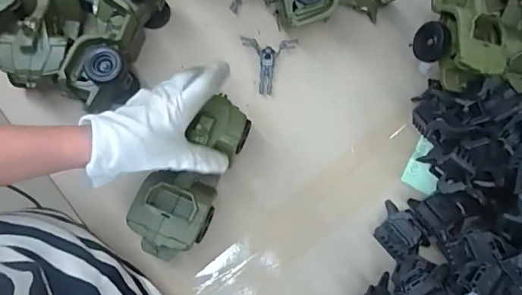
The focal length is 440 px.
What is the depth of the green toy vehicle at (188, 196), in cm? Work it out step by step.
Opposite edges: (227, 96), (148, 253)
Real size ≈ 19.8 cm
Size in pixels = √((227 − 148)² + (253 − 96)²) = 176 px
Distance = focal length × real size / size in pixels = 440 × 19.8 / 176 = 49.5 cm
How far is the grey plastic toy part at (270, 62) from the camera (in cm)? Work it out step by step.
Opposite edges: (296, 38), (260, 93)
Real size ≈ 8.7 cm
Size in pixels = √((296 − 260)² + (93 − 38)²) = 66 px
Distance = focal length × real size / size in pixels = 440 × 8.7 / 66 = 58.0 cm
